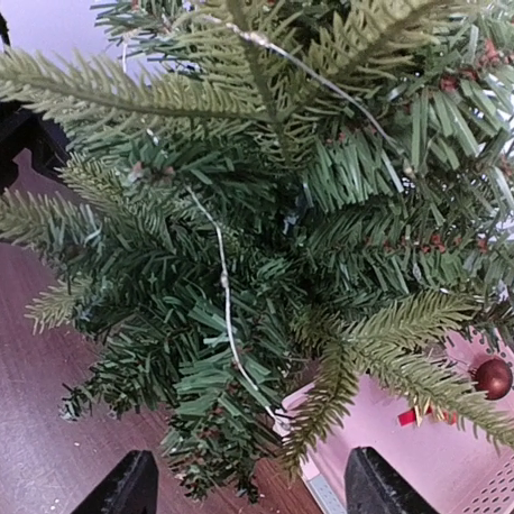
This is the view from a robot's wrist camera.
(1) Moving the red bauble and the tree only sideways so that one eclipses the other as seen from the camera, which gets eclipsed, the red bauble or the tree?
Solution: the red bauble
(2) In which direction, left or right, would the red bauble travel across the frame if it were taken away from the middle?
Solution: right
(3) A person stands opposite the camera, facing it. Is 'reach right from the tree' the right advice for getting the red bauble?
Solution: no
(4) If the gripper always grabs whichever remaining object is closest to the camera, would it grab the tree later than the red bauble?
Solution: no
